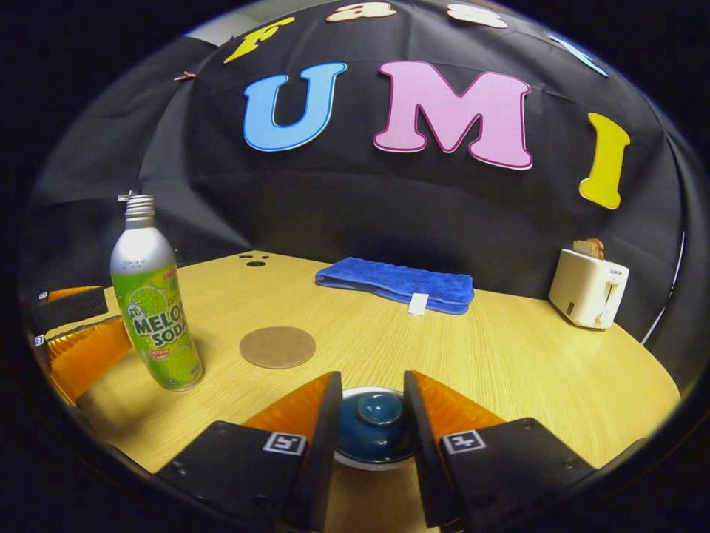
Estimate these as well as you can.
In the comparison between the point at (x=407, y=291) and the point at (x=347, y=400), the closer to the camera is the point at (x=347, y=400).
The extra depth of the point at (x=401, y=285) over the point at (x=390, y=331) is seven inches.
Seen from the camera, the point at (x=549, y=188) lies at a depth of sixteen inches.
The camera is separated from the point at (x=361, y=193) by twenty-five inches.
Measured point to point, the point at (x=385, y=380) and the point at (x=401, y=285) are thirteen inches apart.
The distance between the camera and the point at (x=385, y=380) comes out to nine inches.
